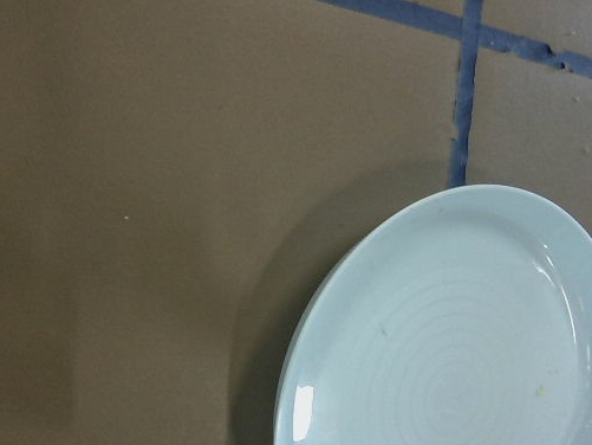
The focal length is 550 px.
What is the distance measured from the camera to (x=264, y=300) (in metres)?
0.206

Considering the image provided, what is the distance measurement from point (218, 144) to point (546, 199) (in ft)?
0.478

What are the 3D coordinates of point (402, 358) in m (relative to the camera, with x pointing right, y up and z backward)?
(0.044, -0.056, -0.229)

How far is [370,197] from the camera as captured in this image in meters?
0.223

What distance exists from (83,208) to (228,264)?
5.3 centimetres

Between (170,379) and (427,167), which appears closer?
(170,379)

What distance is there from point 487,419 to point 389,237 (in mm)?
106

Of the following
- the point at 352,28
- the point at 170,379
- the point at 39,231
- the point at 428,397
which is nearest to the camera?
the point at 39,231

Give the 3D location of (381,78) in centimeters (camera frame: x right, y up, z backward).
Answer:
(3.4, 5.8, -22.2)

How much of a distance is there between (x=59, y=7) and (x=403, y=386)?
0.190 m

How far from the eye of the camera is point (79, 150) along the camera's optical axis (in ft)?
0.577

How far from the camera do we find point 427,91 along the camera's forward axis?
0.761ft

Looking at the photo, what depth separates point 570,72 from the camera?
0.267 meters

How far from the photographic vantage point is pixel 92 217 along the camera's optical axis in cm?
17.9

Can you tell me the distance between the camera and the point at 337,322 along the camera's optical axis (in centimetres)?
21.1

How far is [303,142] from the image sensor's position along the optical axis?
0.209 meters

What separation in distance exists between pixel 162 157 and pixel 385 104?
0.308 ft

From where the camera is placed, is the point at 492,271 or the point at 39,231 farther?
the point at 492,271

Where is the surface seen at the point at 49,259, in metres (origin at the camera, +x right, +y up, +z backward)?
(-0.079, -0.012, -0.174)

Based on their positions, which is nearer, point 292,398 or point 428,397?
point 292,398

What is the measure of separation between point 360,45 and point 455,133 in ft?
0.191

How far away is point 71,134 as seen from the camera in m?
0.174

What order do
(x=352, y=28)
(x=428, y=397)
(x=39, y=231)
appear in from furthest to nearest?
(x=428, y=397) → (x=352, y=28) → (x=39, y=231)
